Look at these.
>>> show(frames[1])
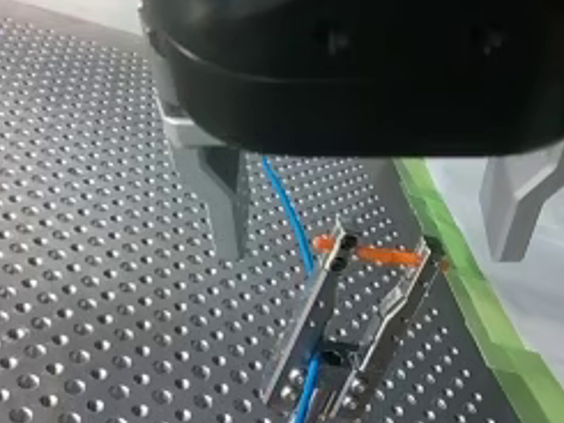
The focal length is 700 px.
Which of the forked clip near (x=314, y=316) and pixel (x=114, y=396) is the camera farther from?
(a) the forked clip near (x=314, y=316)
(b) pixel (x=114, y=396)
(b) pixel (x=114, y=396)

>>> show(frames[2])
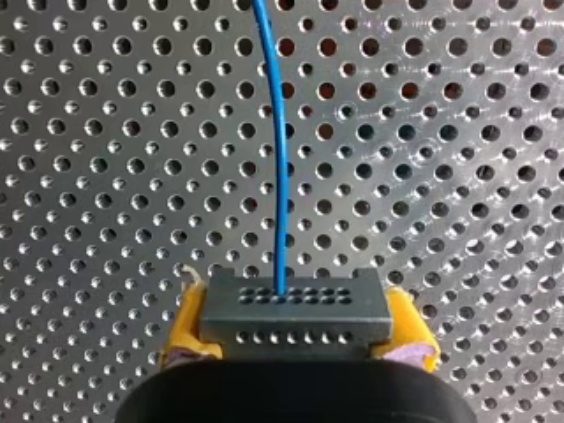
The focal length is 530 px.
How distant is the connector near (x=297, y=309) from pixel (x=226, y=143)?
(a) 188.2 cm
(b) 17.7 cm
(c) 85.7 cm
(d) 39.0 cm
(b) 17.7 cm

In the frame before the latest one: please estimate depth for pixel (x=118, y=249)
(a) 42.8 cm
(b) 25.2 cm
(a) 42.8 cm

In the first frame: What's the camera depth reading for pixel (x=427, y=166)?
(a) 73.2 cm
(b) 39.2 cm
(a) 73.2 cm

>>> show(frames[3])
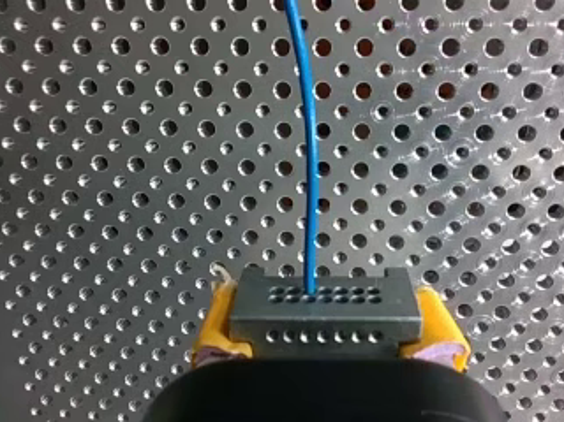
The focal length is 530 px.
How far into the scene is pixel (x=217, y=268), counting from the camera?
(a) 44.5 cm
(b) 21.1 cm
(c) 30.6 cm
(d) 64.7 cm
(c) 30.6 cm

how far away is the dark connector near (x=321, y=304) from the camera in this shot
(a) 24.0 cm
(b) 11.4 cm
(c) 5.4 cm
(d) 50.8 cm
(b) 11.4 cm

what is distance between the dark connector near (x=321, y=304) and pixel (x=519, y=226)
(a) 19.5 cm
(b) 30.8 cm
(a) 19.5 cm

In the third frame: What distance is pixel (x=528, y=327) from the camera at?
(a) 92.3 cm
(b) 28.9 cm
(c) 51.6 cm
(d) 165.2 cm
(b) 28.9 cm

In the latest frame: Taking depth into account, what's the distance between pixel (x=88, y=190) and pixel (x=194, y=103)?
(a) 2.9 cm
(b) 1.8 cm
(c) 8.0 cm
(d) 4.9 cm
(c) 8.0 cm

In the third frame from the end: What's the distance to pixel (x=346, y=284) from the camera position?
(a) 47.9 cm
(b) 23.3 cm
(a) 47.9 cm

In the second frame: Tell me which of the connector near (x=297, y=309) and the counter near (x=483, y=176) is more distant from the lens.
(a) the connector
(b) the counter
(b) the counter

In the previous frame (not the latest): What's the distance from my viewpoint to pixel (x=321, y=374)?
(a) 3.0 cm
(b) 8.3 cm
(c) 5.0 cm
(b) 8.3 cm

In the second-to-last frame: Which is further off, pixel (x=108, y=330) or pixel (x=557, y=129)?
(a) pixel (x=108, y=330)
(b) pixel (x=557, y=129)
(a) pixel (x=108, y=330)

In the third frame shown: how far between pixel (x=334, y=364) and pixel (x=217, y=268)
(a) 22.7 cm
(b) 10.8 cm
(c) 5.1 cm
(a) 22.7 cm

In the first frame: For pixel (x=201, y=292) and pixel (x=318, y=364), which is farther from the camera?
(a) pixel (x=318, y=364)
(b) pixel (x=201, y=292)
(b) pixel (x=201, y=292)

